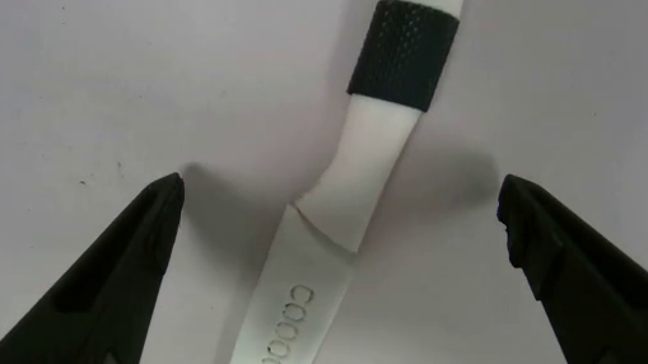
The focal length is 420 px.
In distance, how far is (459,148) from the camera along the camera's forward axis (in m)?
0.12

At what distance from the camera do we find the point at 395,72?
4.10 inches

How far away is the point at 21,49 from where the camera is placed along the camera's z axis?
0.11m

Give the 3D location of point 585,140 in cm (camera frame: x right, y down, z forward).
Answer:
(7.6, -1.2, 12.2)

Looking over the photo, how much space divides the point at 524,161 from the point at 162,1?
0.360ft

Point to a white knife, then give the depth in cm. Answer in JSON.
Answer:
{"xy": [348, 211], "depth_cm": 11.6}

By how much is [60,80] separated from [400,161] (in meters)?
0.10

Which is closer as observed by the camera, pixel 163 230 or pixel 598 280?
pixel 598 280

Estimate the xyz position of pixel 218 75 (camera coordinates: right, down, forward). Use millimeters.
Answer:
(-29, -29, 113)

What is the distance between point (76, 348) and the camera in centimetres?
6.3

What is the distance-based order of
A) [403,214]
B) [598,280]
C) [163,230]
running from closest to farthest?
[598,280], [163,230], [403,214]

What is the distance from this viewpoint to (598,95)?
11.8 cm

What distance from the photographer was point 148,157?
118mm

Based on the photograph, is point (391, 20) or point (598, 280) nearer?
point (598, 280)

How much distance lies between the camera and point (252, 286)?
12.9 centimetres

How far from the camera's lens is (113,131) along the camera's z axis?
0.12m

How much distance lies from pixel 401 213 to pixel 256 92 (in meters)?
0.06
